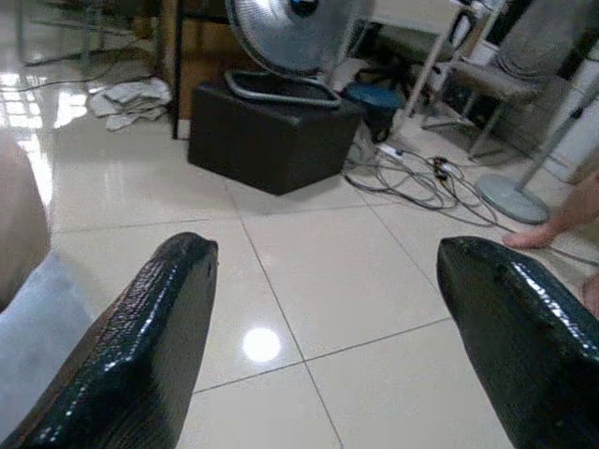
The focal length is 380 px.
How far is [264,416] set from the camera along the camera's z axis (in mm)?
794

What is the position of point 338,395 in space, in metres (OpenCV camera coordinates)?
(0.086, 0.391, 0.864)

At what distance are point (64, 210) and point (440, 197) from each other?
135.9cm

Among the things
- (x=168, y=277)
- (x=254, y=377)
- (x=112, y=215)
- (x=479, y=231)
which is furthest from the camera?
(x=479, y=231)

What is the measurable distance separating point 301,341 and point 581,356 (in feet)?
3.02

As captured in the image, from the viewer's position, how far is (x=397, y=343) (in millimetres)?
997

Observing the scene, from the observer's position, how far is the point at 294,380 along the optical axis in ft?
2.84

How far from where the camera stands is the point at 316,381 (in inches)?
34.47

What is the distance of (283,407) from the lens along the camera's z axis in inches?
32.16

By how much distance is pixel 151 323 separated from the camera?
0.06 meters

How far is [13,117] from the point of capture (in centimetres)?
132.1

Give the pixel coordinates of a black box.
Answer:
(267, 136)

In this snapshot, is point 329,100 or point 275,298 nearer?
point 275,298

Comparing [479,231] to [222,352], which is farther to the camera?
[479,231]

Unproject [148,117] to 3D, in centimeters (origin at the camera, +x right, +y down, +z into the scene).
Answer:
(-60.2, -41.8, 149.8)

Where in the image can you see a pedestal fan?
(510, 196)

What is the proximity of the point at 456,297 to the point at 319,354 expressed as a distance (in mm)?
885

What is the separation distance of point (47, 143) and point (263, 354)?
1.02 meters

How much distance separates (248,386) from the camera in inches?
32.72
